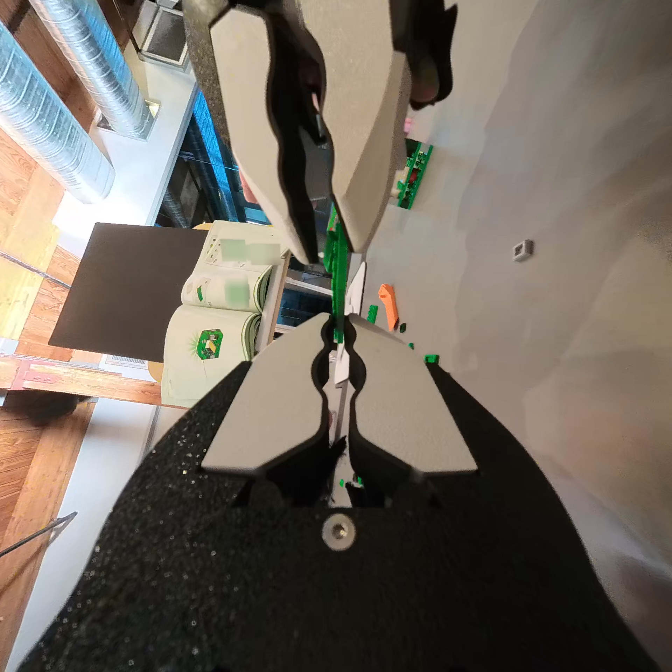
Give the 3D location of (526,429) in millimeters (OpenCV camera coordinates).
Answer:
(80, 39, 118)

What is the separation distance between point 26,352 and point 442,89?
164.19 inches

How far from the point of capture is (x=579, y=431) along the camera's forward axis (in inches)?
3.83

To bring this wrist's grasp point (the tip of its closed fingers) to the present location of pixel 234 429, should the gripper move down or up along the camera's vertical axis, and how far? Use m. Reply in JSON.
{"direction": "down", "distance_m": 0.033}

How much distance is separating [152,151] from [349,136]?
3757mm

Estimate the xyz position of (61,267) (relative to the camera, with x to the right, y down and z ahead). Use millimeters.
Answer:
(-2952, -731, 3027)

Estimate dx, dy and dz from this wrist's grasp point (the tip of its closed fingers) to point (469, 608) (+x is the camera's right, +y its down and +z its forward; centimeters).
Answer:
(1.9, 4.9, -10.3)

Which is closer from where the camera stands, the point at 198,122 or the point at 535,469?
the point at 535,469

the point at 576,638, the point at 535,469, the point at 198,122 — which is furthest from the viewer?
the point at 198,122

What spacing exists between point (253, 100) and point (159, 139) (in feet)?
12.48

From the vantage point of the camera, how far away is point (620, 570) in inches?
3.14

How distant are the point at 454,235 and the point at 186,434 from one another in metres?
0.21

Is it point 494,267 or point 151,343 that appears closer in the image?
point 494,267

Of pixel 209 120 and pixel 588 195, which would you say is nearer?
pixel 588 195

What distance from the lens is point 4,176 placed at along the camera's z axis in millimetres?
2343

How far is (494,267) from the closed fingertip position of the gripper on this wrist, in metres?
0.09

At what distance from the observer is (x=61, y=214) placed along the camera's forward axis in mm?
2556

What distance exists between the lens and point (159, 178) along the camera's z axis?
9.177ft

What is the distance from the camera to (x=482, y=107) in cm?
20.8

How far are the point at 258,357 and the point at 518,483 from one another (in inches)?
3.12

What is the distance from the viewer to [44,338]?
3007 mm

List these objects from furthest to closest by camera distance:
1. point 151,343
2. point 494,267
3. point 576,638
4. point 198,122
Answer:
point 198,122
point 151,343
point 494,267
point 576,638

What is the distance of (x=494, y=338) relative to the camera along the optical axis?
149 millimetres

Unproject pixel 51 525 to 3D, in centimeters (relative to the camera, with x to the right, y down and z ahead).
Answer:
(-279.8, 186.7, 277.8)

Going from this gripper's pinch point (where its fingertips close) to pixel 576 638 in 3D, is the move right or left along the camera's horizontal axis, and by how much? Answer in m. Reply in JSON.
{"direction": "right", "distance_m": 0.032}

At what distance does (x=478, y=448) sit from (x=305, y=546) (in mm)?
45

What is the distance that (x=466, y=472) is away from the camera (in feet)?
0.21
